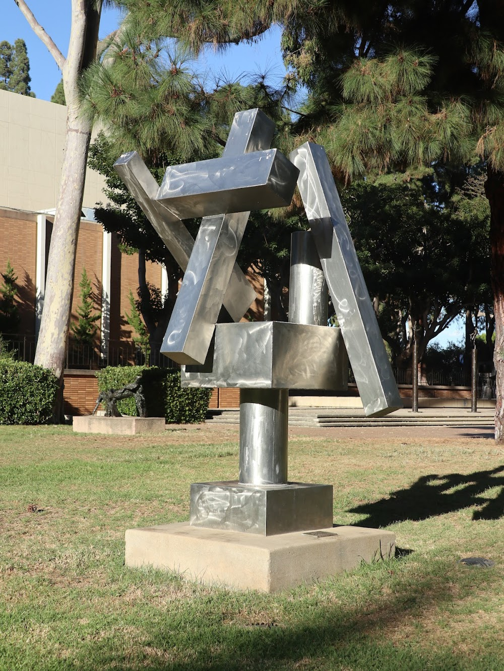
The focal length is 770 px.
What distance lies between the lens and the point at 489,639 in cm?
349

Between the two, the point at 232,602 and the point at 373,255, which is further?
the point at 373,255

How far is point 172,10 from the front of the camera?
967cm

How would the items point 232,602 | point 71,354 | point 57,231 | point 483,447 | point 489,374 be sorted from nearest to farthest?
point 232,602
point 483,447
point 57,231
point 71,354
point 489,374

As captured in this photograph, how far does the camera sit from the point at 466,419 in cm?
2273

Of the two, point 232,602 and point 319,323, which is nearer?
point 232,602

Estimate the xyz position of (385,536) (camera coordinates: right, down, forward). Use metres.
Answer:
(0.84, 1.27, 4.88)

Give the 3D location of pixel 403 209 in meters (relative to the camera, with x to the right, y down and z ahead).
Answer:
(5.88, -4.89, 29.95)

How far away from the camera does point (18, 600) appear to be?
401cm

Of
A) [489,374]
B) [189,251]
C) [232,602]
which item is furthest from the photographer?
[489,374]

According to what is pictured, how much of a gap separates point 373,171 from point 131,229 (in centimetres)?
1384

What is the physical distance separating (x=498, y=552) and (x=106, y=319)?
25.7m

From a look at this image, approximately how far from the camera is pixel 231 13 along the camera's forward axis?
9.27 metres

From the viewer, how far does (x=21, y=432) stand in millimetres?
14203

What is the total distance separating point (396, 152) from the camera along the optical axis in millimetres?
9367

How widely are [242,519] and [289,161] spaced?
2091 millimetres

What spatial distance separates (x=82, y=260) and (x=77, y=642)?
26.8 metres

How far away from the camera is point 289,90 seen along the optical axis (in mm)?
11047

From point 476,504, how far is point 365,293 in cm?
339

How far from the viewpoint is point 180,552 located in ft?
14.6

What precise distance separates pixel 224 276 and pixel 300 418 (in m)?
15.2

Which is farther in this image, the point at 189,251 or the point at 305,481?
the point at 305,481

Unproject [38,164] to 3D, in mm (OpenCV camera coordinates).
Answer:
(-9567, -7669, 34688)
